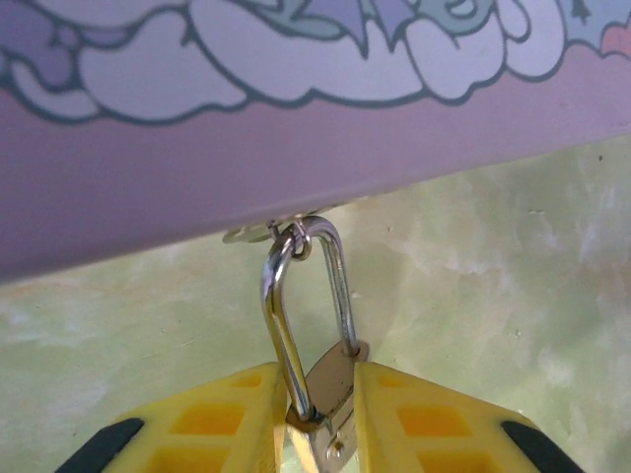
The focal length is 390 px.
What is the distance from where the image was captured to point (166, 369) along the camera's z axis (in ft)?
0.327

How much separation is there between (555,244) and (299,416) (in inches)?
5.82

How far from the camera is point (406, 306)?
136 mm

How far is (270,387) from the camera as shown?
76 mm

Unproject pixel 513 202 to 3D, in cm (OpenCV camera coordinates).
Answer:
(8.5, -1.5, 16.7)

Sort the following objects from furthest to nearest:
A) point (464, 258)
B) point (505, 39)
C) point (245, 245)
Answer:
1. point (464, 258)
2. point (245, 245)
3. point (505, 39)

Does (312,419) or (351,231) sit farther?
(351,231)

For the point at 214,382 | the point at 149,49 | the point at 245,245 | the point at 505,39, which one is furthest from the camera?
the point at 245,245

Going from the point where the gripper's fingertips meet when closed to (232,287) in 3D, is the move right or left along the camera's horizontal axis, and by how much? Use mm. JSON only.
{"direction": "left", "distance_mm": 25}

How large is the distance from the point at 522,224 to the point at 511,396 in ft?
0.238

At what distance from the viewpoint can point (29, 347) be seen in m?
0.087

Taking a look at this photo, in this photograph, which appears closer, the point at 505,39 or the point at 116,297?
the point at 505,39

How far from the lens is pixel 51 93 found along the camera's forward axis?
29 mm

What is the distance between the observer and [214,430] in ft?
0.230

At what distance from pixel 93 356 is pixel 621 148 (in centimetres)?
26.4

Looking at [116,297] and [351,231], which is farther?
[351,231]

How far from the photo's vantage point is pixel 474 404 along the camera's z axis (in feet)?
0.226

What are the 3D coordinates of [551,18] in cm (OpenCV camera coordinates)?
(3.7, -3.4, 6.1)

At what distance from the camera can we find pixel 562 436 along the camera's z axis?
17.0 cm

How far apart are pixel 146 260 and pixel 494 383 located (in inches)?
5.40

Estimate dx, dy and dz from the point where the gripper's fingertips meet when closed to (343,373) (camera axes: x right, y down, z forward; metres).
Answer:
(0.007, 0.010, 0.017)

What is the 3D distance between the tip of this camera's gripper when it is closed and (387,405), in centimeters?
2.9

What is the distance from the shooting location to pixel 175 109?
3.3cm

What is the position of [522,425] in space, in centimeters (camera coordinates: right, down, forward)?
(3.4, 3.1, 6.2)

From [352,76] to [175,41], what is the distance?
1.8cm

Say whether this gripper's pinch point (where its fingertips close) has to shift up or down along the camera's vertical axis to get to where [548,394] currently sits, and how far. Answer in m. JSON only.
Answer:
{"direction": "down", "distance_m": 0.040}

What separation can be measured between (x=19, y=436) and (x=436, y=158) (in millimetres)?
104
